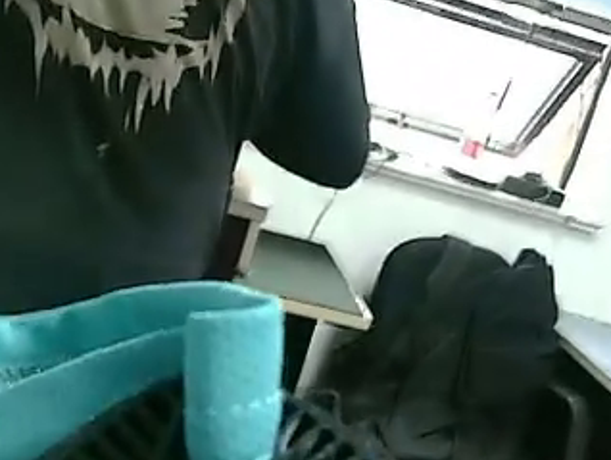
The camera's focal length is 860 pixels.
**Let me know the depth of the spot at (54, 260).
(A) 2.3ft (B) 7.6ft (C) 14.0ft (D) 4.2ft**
(A)

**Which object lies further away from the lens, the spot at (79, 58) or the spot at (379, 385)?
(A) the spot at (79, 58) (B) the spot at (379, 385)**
(B)

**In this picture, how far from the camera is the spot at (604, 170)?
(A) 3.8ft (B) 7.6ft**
(B)

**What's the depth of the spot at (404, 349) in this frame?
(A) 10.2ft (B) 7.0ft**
(B)

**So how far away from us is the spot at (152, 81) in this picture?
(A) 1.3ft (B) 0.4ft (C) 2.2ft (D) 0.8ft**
(C)

